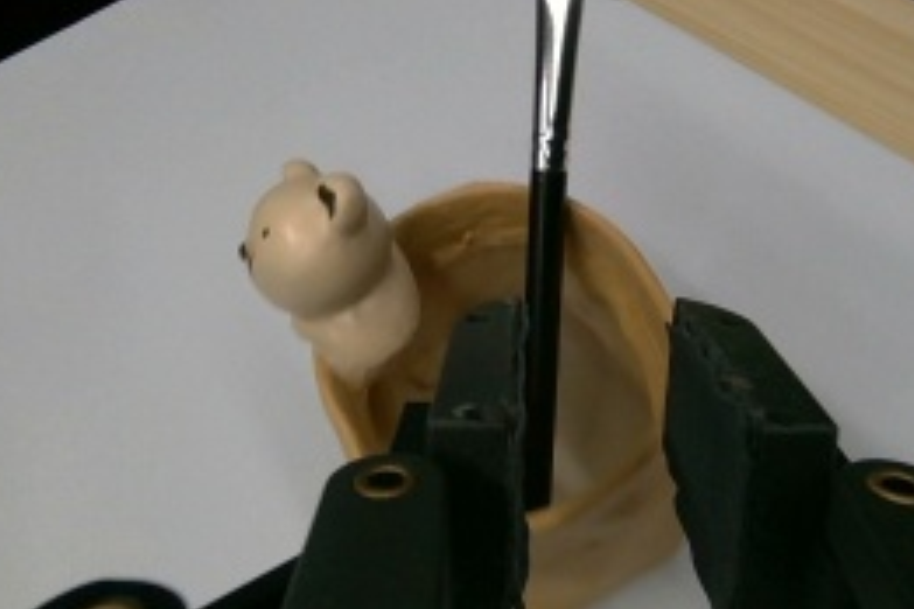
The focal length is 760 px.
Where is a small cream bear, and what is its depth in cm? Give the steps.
Location: (323, 257)
Opposite edges: (270, 194), (404, 341)
Apparent size = sqrt((404 - 270)^2 + (341 - 194)^2) = 199 px
Physical size ≈ 3.6 cm
Distance from the camera = focal length * physical size / apparent size = 760 * 3.6 / 199 = 13.7 cm
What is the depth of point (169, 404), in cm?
24.2
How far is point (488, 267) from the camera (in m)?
0.175
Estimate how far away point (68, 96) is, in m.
0.350
